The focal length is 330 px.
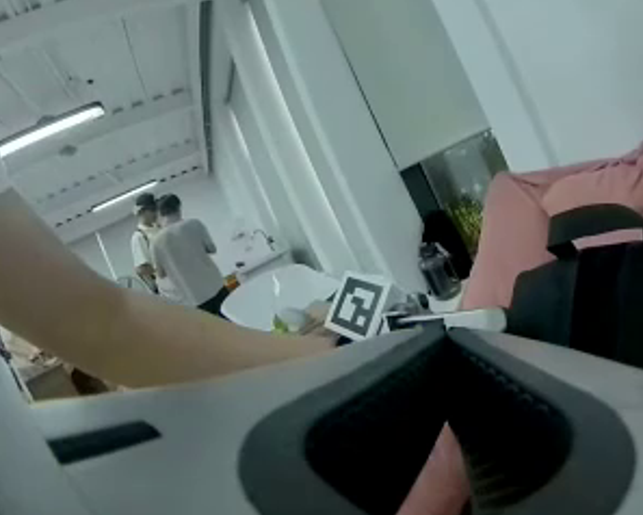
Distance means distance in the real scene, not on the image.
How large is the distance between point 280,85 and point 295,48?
94.0 centimetres

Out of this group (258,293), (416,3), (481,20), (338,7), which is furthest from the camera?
(258,293)

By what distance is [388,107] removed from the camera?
115.4 centimetres

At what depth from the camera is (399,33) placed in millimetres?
890

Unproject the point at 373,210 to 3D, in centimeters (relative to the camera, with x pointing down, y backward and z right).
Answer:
(-18.4, -132.0, 20.3)

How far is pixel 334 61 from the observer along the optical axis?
1257mm

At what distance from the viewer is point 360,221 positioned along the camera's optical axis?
1.340 metres

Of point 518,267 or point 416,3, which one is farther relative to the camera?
point 416,3

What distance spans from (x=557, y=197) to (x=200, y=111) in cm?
475.3

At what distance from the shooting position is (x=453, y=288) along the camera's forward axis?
124.5cm

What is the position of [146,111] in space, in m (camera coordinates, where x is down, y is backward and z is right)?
(-1.710, -4.070, -2.374)

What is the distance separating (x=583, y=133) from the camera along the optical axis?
0.386 m

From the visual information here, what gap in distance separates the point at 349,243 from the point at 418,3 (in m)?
1.618

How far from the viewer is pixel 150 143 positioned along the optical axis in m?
5.159

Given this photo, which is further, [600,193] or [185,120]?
[185,120]

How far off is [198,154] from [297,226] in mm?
3494

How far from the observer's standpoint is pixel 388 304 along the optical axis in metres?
0.329

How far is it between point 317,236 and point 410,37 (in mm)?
1526

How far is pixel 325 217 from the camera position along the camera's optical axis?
225.0 cm

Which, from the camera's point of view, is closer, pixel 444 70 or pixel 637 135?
pixel 637 135

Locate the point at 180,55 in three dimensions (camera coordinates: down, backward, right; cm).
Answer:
(-202.1, -322.7, -166.2)

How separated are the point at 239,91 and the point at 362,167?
256.4cm

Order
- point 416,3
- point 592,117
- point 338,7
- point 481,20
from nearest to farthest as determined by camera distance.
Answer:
point 592,117, point 481,20, point 416,3, point 338,7
